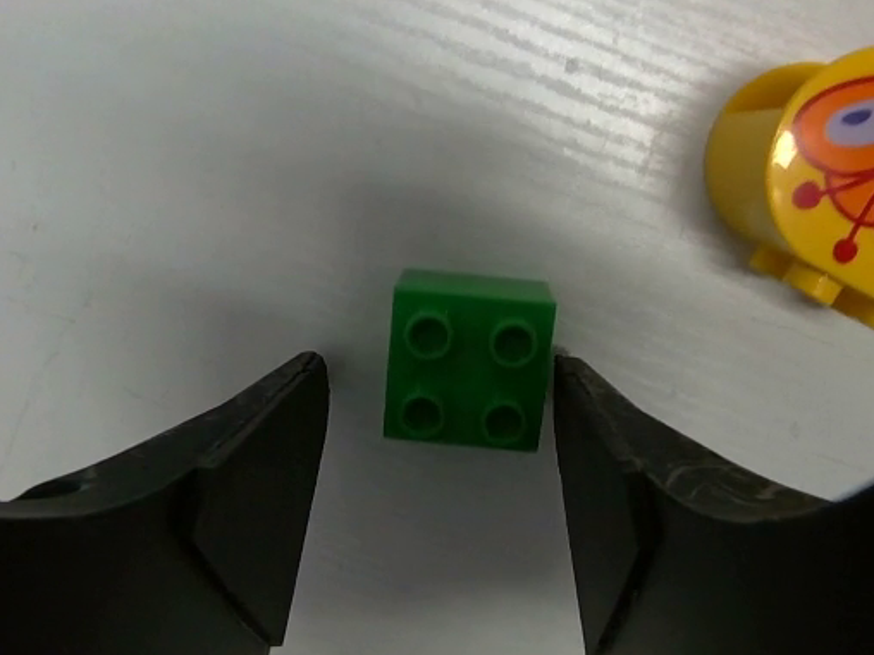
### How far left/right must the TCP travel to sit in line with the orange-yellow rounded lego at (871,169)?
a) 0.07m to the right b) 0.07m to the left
a

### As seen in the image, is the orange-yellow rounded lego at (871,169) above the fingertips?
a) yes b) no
a

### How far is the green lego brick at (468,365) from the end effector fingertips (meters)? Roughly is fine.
0.02m

